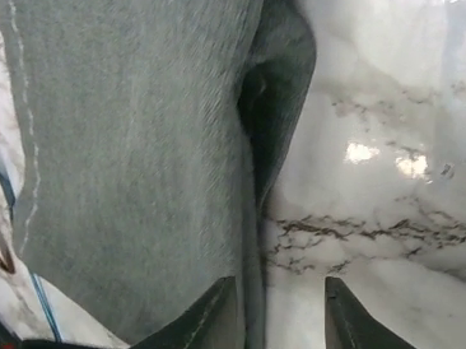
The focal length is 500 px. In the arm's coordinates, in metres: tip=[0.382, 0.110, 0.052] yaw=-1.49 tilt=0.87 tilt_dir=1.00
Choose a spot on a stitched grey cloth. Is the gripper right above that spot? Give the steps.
Stitched grey cloth: at (162, 61)
Where the gripper would land: (357, 248)
Error right in the image ~ -0.090 m
Error up in the image ~ 0.059 m
Image right, in the arm's axes = (cos(yaw), sin(yaw)) = (cos(-1.49), sin(-1.49)) = (0.081, -0.997)
Image up, in the arm's axes = (-sin(yaw), cos(yaw)) = (0.997, 0.081)
Move = error right * image right + error up * image up = -0.090 * (0.081, -0.997) + 0.059 * (0.997, 0.081) = (0.052, 0.095) m
Goal = tip + move = (0.382, 0.110) + (0.052, 0.095) = (0.434, 0.205) m
Distance to move = sqrt(0.052**2 + 0.095**2) = 0.108 m
Lined up (within 0.02 m)? 0.108 >= 0.02, so no
